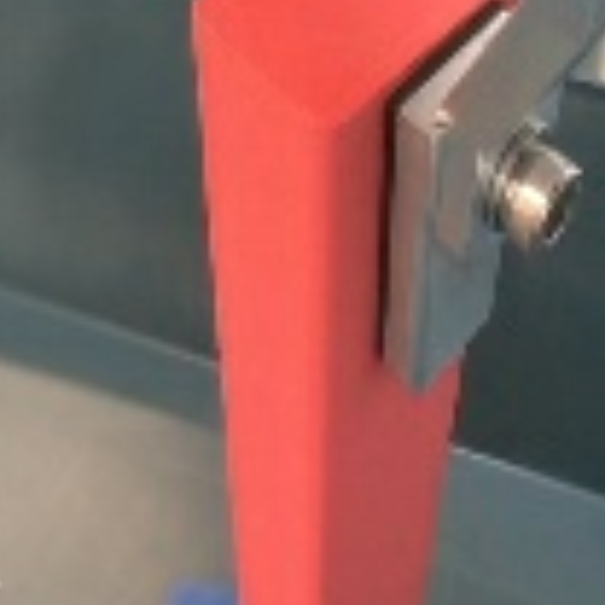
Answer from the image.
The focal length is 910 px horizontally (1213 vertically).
nearer the camera, pixel <468, 485> or pixel <421, 305>: pixel <421, 305>
nearer the camera, pixel <317, 404> or pixel <95, 72>: pixel <317, 404>
nearer the camera, pixel <427, 328> or pixel <101, 154>: pixel <427, 328>
pixel <369, 218> camera range: 13.3 centimeters
3D distance between pixel <468, 485> and pixel <427, 328>: 32.7 centimeters
estimated 3D distance, pixel <101, 154> to pixel <95, 72>: 3.2 centimeters
pixel <421, 305> / pixel <369, 218> distance: 1.3 centimeters
